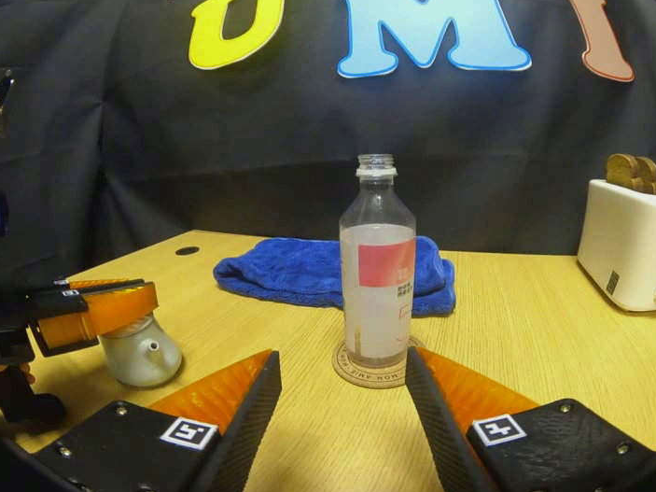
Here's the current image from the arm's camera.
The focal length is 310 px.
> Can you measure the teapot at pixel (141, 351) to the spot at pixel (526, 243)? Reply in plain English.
Straight-line distance, the teapot at pixel (141, 351) to the spot at pixel (526, 243): 560 millimetres.
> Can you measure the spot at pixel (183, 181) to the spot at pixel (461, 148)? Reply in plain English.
Straight-line distance, the spot at pixel (183, 181) to the spot at pixel (461, 148): 671 millimetres.
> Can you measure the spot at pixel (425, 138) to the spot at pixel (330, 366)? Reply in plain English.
Straight-line distance, the spot at pixel (425, 138) to the spot at pixel (330, 366): 414 millimetres.
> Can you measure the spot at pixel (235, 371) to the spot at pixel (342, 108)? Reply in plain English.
Straight-line distance, the spot at pixel (235, 371) to the spot at pixel (342, 108): 504 millimetres.
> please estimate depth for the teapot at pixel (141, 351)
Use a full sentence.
Measured from the camera, the teapot at pixel (141, 351) is 200 millimetres away.
